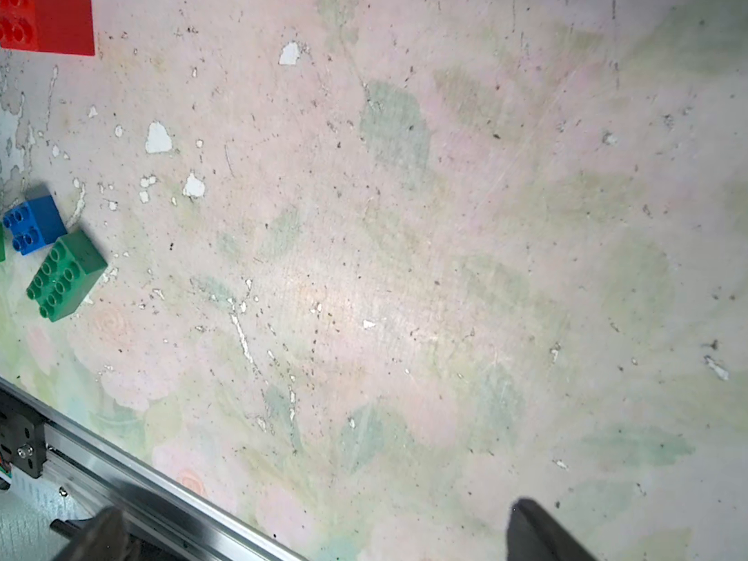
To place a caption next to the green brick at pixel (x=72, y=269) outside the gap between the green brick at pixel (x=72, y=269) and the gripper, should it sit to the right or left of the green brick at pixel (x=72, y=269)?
Left
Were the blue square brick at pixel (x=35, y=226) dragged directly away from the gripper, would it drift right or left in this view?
Left
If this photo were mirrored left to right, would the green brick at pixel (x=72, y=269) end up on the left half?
No
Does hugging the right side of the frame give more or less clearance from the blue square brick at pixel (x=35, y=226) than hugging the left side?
More
